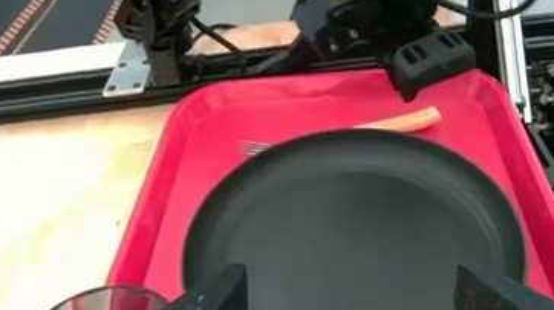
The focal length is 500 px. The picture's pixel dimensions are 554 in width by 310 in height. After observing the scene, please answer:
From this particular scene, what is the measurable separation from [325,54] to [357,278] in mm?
183

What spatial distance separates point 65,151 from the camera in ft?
1.859

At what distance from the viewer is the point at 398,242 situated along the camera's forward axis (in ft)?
1.250

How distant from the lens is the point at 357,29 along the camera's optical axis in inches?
15.99

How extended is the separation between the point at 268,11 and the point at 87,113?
2137 millimetres

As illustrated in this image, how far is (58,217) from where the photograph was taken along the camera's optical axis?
0.483 m

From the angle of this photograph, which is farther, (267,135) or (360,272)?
(267,135)

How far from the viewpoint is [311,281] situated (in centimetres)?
36.7

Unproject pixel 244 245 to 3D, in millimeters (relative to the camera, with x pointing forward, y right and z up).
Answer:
(399, -26, -73)

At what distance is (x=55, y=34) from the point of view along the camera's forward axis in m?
2.906

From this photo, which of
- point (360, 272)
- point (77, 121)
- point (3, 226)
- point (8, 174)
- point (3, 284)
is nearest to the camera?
point (360, 272)

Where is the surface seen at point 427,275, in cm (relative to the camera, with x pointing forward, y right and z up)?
(35.2, 11.1, -8.9)

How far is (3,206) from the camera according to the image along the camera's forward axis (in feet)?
1.665

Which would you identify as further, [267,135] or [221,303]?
[267,135]

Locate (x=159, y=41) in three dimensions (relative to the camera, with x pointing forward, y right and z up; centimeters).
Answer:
(57.5, -12.9, 12.5)

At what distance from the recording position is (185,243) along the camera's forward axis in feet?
1.240

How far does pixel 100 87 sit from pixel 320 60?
27.5cm

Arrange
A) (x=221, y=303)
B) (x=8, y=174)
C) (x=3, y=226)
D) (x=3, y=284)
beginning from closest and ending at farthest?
(x=221, y=303) < (x=3, y=284) < (x=3, y=226) < (x=8, y=174)

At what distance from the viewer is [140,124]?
585 millimetres

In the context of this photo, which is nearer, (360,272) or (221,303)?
(221,303)

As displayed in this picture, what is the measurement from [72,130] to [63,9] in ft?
9.527

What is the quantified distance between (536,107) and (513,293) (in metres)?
0.608

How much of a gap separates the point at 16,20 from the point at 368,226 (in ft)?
10.887
